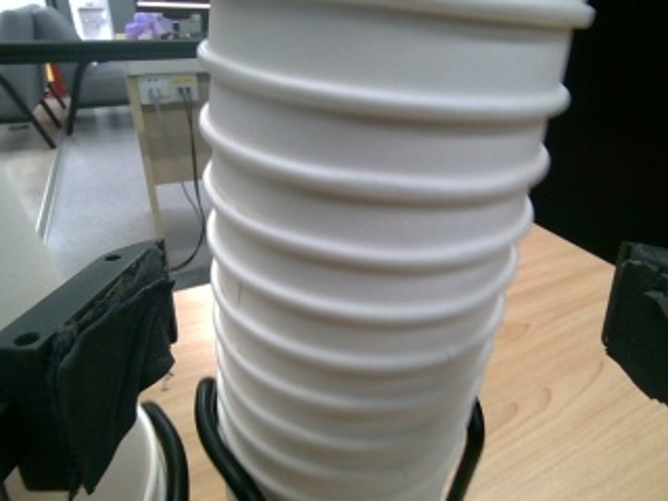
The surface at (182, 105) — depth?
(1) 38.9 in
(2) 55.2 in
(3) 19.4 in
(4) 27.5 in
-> 2
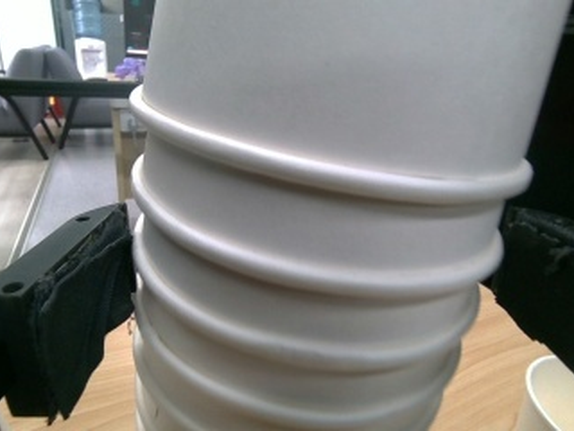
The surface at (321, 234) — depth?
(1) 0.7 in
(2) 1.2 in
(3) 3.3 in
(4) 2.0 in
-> 4
